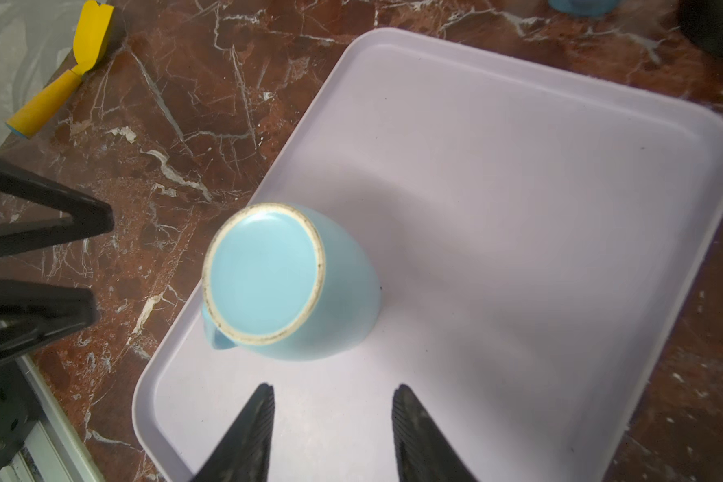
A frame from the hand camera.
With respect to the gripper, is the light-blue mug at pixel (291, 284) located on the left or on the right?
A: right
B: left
B
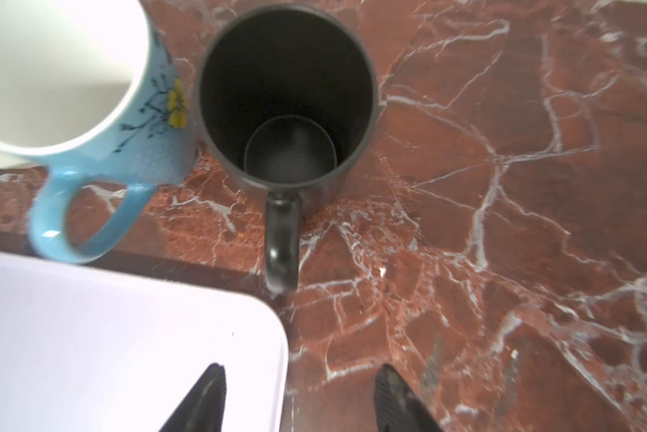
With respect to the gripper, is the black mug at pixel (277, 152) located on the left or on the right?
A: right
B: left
B
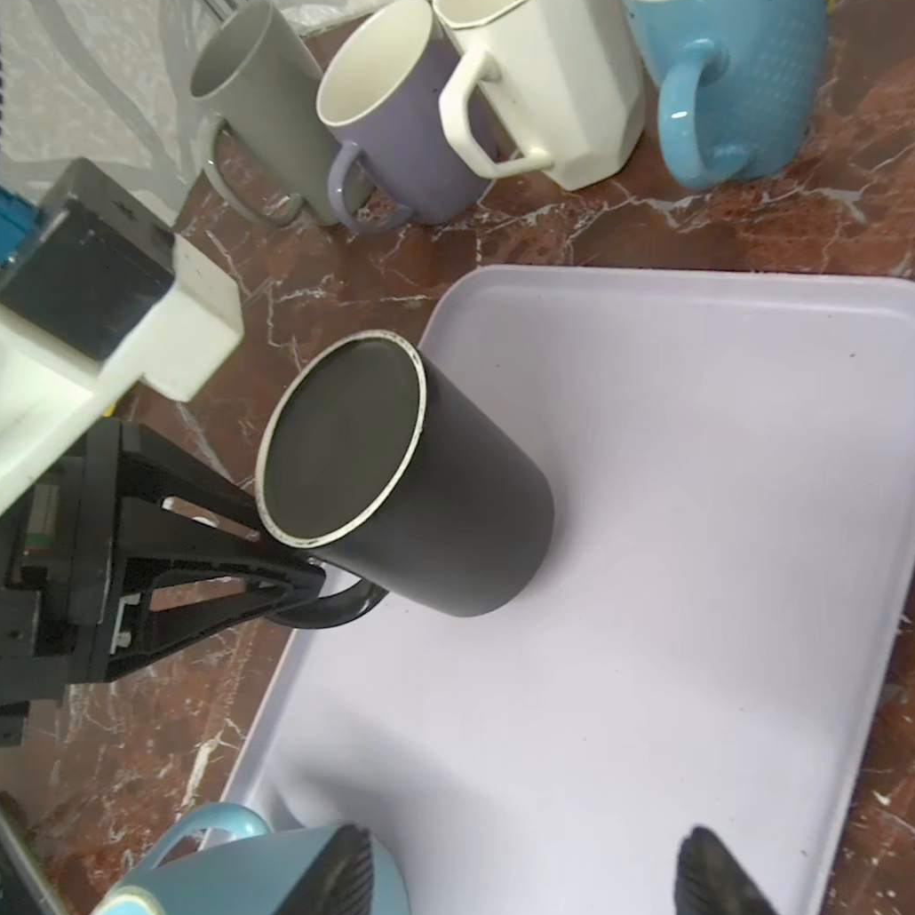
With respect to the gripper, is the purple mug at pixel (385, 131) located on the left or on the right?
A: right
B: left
B
